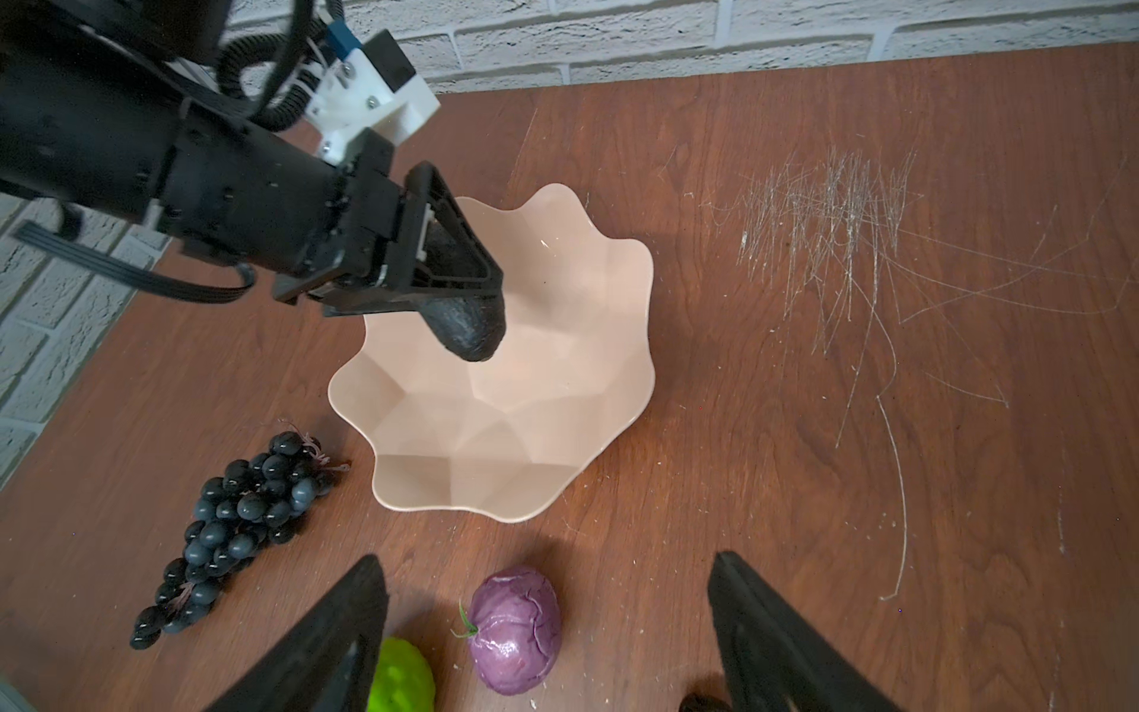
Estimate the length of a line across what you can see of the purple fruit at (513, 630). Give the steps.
True span: about 5.5 cm
Edges: (468, 647), (560, 614)
Apparent span = sqrt((560 - 468)^2 + (647 - 614)^2) = 98 px
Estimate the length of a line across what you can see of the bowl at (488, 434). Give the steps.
True span: about 23.6 cm
Edges: (388, 507), (605, 237)
Apparent span = sqrt((605 - 388)^2 + (507 - 237)^2) = 346 px
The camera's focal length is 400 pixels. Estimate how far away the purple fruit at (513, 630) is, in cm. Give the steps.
Depth = focal length * true span / apparent span = 400 * 5.5 / 98 = 22.4 cm
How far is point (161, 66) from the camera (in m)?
0.137
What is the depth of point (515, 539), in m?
0.293
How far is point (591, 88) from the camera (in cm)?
47.0
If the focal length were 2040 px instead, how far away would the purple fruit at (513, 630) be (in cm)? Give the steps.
Depth = focal length * true span / apparent span = 2040 * 5.5 / 98 = 114.5 cm
